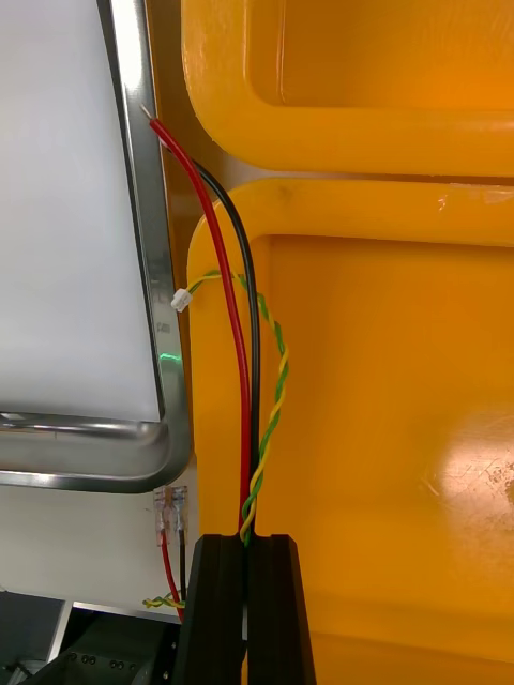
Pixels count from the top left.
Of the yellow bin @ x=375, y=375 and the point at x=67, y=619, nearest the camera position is the yellow bin @ x=375, y=375.
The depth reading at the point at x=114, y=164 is 7 inches.
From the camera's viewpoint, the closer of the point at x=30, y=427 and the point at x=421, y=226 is the point at x=421, y=226.
